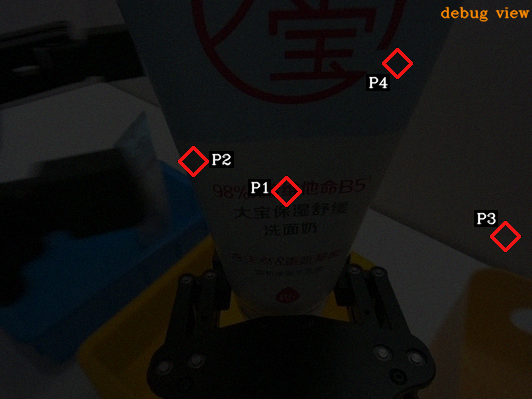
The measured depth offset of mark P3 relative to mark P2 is 363 millimeters.
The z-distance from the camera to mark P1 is 75 millimeters.
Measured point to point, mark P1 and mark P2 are 22 millimeters apart.
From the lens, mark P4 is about 54 millimeters away.
